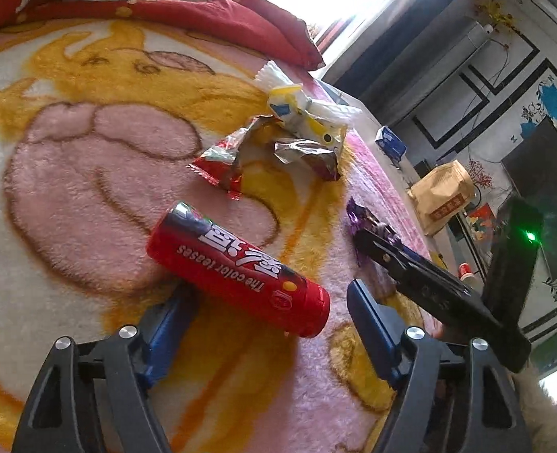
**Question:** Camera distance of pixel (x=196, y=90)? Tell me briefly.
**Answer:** The camera depth at pixel (x=196, y=90) is 0.203 m.

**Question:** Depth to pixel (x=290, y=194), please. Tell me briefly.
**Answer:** Pixel (x=290, y=194) sits 0.201 m from the camera.

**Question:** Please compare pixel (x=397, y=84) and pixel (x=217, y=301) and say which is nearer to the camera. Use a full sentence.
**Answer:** Of pixel (x=397, y=84) and pixel (x=217, y=301), the lower depth value goes to pixel (x=217, y=301).

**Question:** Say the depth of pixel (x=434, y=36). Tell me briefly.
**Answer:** The camera depth at pixel (x=434, y=36) is 1.345 m.

